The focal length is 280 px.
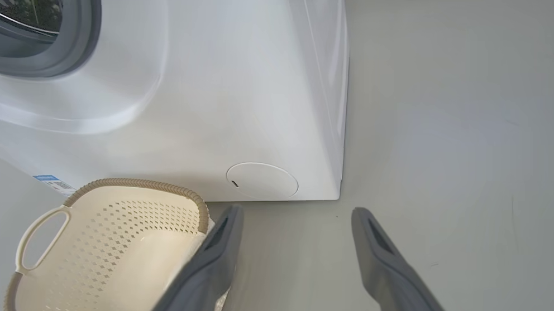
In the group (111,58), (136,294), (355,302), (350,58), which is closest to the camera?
(111,58)

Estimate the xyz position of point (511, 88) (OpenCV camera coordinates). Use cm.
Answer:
(41.6, -11.9, 46.0)

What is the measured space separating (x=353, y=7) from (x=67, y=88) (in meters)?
0.750

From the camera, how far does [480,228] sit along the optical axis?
341 millimetres

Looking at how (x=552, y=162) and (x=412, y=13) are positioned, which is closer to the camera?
(x=552, y=162)

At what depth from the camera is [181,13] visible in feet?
0.704

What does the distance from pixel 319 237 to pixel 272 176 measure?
120 mm

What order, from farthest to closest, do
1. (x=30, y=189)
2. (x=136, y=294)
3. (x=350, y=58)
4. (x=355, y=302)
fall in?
(x=30, y=189) → (x=350, y=58) → (x=136, y=294) → (x=355, y=302)

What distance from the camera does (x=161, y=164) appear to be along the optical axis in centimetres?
40.5

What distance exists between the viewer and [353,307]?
0.331 metres

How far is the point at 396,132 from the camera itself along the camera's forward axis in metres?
0.480

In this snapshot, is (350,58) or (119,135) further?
(350,58)

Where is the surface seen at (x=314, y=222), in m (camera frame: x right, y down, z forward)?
(0.060, 0.106, 0.423)

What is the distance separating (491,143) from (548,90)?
6.30 inches

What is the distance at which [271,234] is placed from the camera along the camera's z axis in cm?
43.5

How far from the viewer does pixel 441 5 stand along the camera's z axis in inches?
26.42

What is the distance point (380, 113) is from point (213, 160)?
0.333 metres

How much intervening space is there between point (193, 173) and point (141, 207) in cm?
12.4

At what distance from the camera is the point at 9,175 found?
0.804 meters

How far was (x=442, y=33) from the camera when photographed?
1.992 feet

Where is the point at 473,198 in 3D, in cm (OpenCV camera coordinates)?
(27.9, 6.0, 36.7)

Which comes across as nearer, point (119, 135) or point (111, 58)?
point (111, 58)

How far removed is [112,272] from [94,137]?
0.268 meters
